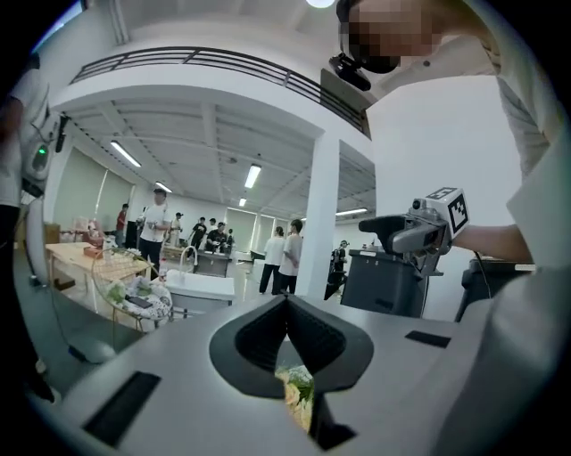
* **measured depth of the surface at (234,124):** 5.4 ft
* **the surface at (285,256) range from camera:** 6.9 ft
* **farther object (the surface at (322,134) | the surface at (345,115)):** the surface at (345,115)
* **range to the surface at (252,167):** 7.6 ft
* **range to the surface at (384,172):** 5.2 ft
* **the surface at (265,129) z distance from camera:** 5.7 ft
